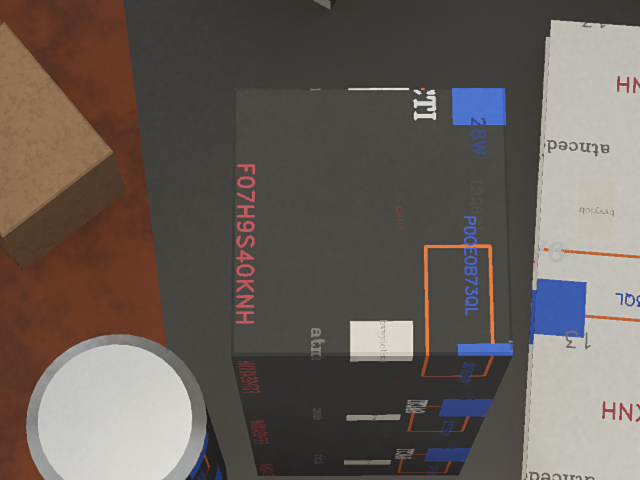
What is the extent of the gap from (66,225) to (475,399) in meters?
0.212

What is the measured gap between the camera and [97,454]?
0.562m

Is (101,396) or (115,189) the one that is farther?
(115,189)

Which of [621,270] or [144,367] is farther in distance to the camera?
[621,270]

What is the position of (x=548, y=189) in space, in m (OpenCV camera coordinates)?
(0.083, -0.018, 0.704)

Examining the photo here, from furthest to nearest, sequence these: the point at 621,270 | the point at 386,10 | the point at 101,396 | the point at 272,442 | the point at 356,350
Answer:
the point at 386,10 → the point at 621,270 → the point at 272,442 → the point at 101,396 → the point at 356,350

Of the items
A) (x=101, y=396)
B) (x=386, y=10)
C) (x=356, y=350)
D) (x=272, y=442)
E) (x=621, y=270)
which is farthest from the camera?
(x=386, y=10)

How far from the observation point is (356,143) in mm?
508

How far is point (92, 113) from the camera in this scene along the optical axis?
0.732 metres

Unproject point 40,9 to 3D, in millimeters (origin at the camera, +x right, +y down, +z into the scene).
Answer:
(-107, -88, 743)

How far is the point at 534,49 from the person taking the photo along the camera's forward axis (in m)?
0.738

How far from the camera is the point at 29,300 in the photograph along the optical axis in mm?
713

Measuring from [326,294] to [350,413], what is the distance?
0.085m

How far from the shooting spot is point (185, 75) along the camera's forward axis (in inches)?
28.94

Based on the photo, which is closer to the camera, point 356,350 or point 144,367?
point 356,350

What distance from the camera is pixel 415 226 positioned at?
0.502m

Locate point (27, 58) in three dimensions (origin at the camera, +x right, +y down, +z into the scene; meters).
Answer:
(-0.104, -0.064, 0.686)

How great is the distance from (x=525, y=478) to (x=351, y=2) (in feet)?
0.635

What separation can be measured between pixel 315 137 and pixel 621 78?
0.237 metres

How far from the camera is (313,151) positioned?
508 mm

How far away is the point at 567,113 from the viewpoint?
0.712 m

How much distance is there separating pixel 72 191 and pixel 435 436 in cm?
16.2

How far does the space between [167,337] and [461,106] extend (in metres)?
0.229
